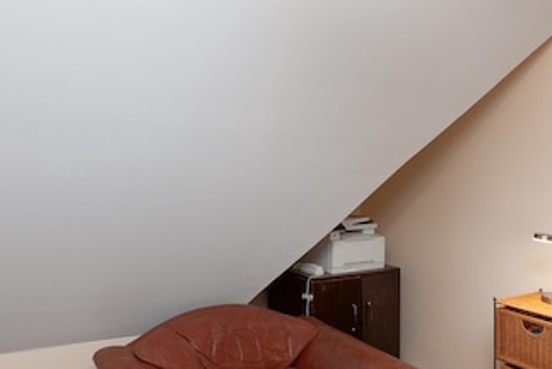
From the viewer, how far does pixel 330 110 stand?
2.26 m

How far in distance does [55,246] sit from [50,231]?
10 cm

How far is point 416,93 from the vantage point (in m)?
2.40

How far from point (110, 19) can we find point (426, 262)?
2535 millimetres

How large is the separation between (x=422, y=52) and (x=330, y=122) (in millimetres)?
456

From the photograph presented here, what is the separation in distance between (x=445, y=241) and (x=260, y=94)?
71.6 inches

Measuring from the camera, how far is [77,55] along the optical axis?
1.69 m

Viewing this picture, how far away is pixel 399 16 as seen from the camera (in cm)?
204

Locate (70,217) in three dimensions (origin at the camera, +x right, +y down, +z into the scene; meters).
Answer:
(-0.81, 0.13, 2.17)

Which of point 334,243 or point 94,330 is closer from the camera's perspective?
point 94,330

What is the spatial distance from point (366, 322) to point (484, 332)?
67cm

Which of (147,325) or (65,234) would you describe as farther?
(147,325)

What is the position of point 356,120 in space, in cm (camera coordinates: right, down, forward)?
(34, -27, 237)

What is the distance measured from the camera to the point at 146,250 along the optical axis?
250 cm

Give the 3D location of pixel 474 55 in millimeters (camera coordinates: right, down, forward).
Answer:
(840, -545, 2382)

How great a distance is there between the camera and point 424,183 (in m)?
3.54

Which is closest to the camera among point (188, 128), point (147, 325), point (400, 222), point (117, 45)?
point (117, 45)

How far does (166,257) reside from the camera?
2588 millimetres

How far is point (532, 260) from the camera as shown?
2806 mm

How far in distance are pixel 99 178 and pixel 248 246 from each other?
3.05 feet

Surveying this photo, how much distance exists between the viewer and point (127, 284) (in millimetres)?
2619

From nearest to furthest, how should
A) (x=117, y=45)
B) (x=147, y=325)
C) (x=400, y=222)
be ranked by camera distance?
(x=117, y=45) < (x=147, y=325) < (x=400, y=222)

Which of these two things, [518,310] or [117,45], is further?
[518,310]
